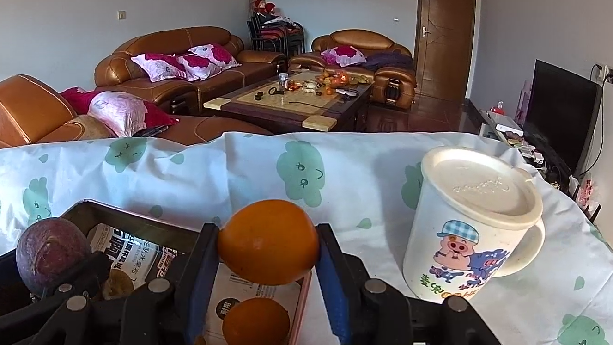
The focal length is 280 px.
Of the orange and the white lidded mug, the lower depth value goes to the orange.
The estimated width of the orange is 0.036 meters.
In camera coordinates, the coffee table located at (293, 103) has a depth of 1.644 meters.
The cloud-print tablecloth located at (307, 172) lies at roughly 0.256 meters from the camera.
